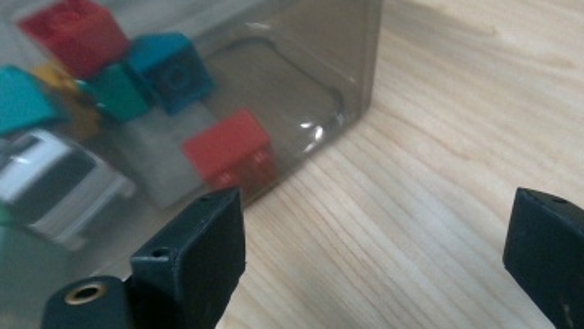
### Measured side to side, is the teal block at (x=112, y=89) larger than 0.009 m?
Yep.

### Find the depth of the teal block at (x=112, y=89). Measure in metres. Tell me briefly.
Maybe 0.185 m.

